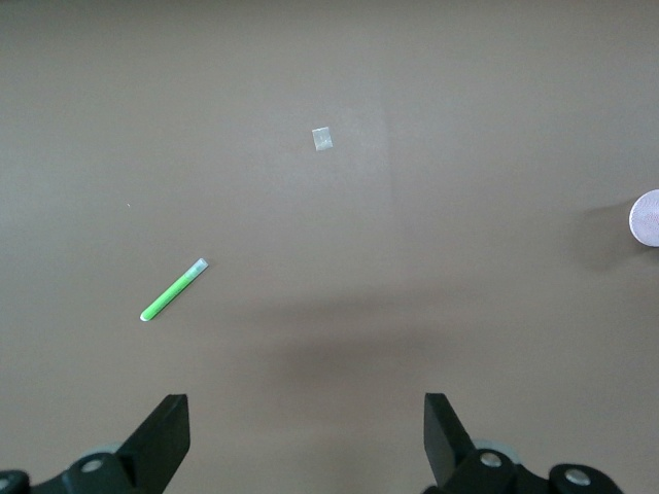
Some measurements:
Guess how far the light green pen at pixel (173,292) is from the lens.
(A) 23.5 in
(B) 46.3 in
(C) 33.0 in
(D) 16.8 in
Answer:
(A) 23.5 in
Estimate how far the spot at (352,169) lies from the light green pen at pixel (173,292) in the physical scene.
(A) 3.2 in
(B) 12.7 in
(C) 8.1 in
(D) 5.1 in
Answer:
(B) 12.7 in
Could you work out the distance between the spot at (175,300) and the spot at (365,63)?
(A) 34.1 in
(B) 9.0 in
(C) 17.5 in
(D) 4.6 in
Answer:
(C) 17.5 in
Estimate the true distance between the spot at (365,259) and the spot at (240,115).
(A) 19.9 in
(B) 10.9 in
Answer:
(B) 10.9 in
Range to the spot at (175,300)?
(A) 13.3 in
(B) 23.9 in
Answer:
(B) 23.9 in
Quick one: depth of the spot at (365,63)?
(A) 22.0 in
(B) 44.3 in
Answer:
(A) 22.0 in
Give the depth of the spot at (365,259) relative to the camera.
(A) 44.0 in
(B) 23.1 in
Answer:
(B) 23.1 in
